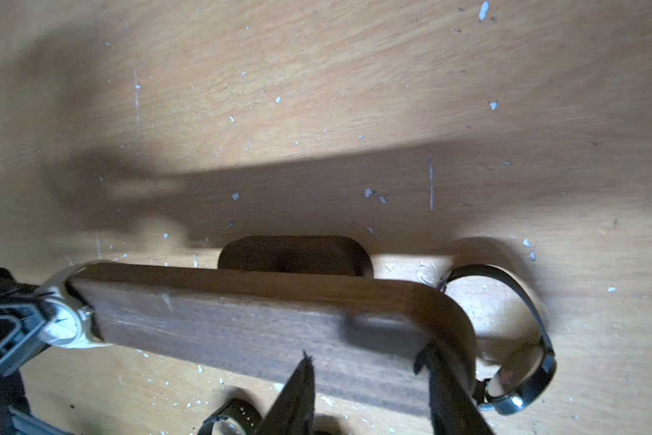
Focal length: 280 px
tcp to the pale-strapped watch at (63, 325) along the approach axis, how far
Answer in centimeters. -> 6.1cm
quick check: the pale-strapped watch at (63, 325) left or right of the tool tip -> Left
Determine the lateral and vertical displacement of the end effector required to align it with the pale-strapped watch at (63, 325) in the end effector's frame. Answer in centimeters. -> Left by 18.6cm / down by 4.6cm
